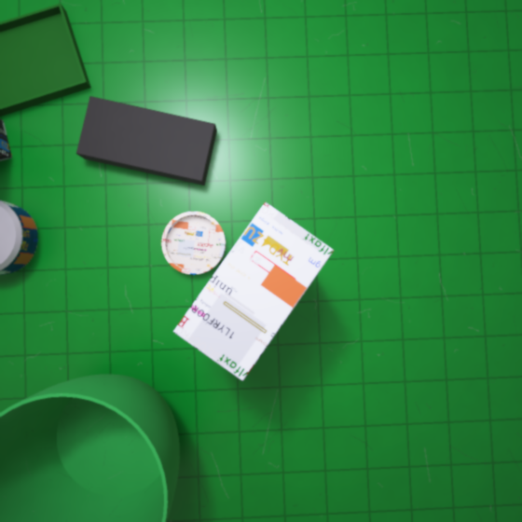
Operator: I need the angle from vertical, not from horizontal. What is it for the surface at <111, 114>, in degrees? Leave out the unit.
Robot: 90
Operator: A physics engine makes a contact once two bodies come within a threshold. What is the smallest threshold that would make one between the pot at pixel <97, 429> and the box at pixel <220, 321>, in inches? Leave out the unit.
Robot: 4
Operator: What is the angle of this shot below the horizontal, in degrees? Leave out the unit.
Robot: 88
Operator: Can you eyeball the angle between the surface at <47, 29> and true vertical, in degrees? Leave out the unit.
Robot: 90
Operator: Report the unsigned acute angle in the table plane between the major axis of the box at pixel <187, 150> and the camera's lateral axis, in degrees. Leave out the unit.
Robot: 12
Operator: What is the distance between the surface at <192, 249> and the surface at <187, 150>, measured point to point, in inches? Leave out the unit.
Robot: 4
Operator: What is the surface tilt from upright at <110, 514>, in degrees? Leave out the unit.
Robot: 18
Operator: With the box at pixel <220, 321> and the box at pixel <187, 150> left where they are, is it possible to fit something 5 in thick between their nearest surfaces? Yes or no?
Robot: no
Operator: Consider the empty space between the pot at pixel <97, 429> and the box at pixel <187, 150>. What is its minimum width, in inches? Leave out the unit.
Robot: 9
